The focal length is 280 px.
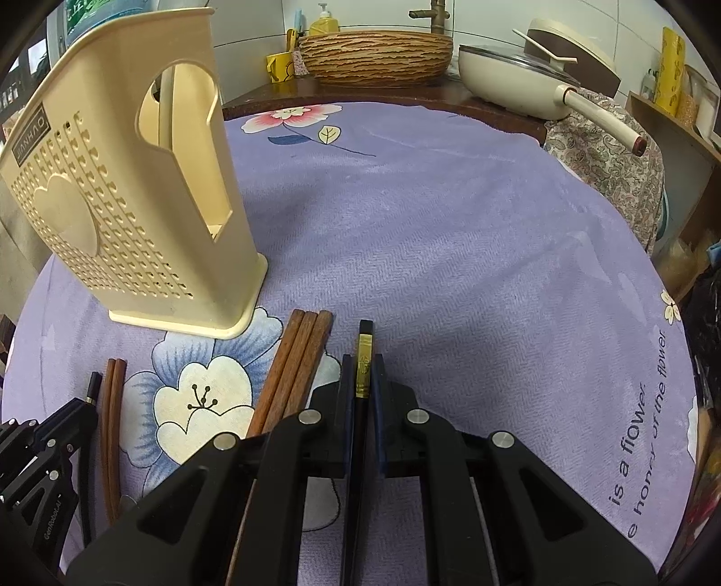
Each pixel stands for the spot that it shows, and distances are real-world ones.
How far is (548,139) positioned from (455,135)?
1.020 ft

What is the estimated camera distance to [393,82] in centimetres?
47.0

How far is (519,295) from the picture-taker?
0.139 m

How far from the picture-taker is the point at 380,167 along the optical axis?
0.237m

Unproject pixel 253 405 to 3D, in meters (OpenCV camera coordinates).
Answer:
(-0.050, 0.055, 0.116)

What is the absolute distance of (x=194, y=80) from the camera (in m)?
0.073

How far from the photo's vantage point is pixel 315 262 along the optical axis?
0.169 m

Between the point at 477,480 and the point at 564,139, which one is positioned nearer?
the point at 477,480

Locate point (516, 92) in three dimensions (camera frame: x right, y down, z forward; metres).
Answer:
(0.291, -0.369, 0.354)

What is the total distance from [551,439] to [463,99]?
602 millimetres

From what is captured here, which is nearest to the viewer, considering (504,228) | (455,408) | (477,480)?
(477,480)

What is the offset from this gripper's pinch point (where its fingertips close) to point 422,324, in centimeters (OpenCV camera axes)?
(3.0, -1.9, 0.7)

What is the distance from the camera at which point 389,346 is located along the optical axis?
132 mm

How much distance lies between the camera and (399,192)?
0.207 metres

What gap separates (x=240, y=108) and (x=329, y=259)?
609 mm

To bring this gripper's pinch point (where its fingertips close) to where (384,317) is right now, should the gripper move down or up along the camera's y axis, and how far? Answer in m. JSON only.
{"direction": "up", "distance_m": 0.023}

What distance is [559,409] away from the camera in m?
0.100

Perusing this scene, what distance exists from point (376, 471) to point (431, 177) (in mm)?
218

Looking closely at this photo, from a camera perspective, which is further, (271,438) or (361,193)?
(361,193)

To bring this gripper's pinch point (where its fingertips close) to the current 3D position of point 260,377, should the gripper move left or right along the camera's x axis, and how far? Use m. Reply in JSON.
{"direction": "left", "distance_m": 0.050}

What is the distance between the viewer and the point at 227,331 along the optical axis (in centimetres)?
13.8

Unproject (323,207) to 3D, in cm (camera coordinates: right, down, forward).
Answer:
(-2.8, -6.3, 20.2)

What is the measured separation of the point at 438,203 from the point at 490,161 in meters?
0.098

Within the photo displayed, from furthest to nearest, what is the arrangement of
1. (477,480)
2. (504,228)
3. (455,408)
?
1. (504,228)
2. (455,408)
3. (477,480)

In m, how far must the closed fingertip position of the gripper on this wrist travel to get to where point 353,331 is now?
0.019

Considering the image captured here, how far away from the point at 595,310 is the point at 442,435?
0.146 metres

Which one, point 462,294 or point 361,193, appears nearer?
point 462,294
